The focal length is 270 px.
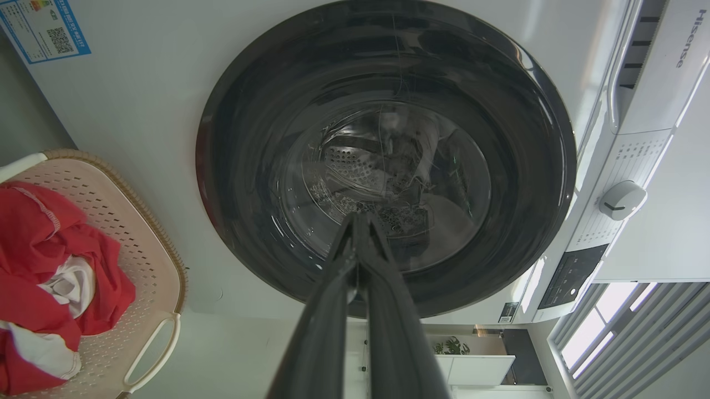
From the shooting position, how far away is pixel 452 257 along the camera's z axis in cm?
43.4

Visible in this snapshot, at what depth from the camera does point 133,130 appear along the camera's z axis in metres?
0.354

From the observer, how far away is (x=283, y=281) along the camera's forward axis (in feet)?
1.557

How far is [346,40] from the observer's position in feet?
0.855

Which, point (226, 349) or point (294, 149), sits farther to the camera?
point (226, 349)

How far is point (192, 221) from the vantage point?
1.433 ft

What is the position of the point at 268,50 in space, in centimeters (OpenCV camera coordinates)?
(-8.7, -16.2, 26.7)

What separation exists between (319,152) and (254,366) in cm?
95.0

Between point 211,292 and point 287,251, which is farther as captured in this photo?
point 211,292

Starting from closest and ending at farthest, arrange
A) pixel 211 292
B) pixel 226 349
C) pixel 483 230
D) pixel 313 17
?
pixel 313 17
pixel 483 230
pixel 211 292
pixel 226 349

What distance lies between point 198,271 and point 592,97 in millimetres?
655

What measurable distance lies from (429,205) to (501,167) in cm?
12.3

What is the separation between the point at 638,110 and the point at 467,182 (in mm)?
203

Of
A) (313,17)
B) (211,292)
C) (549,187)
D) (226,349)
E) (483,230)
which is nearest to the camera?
(313,17)

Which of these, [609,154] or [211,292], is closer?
[609,154]

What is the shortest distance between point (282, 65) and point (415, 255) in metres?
0.350

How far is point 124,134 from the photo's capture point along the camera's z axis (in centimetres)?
35.8

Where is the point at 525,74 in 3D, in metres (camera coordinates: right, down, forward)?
(0.164, -0.133, 0.256)

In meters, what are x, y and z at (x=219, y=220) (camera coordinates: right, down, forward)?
(-0.198, 0.013, 0.394)

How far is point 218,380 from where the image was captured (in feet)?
2.548

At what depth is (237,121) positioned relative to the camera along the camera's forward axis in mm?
313

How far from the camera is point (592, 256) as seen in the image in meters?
0.434

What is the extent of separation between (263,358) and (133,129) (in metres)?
0.979
